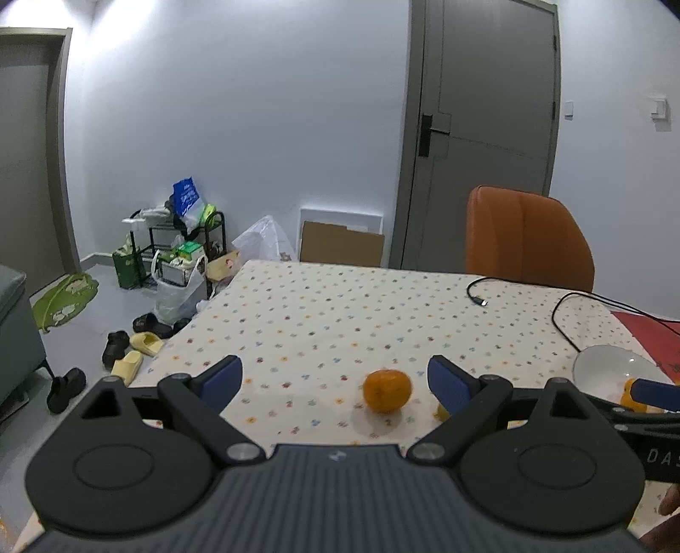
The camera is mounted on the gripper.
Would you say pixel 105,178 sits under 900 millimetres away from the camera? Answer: no
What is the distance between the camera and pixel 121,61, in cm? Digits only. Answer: 139.1
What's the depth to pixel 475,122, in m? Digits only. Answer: 1.405
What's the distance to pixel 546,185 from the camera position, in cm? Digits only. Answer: 146.1
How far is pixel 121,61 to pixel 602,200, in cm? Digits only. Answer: 295.3
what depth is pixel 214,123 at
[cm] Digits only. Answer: 157.5
